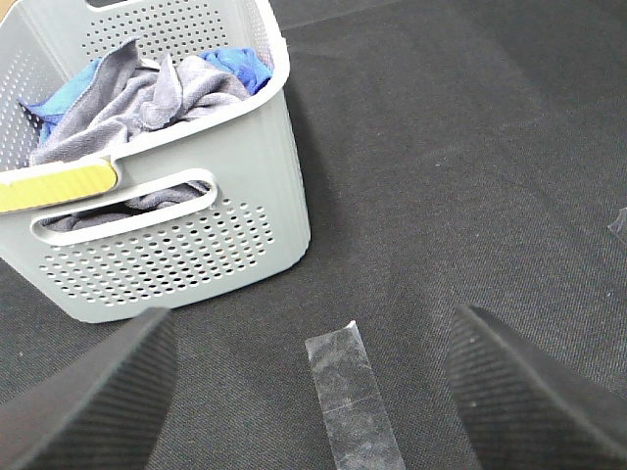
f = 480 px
Q1. Locate a grey perforated basket with one point. Write "None" for anything that's not in the picture.
A1. (197, 245)

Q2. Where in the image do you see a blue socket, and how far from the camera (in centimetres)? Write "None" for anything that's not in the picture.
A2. None

Q3. Compute the lateral displacement of the slate-grey towel at (117, 103) from the center of the fingertips. Write "None" for anything that's not in the picture.
A3. Left 17.6 cm

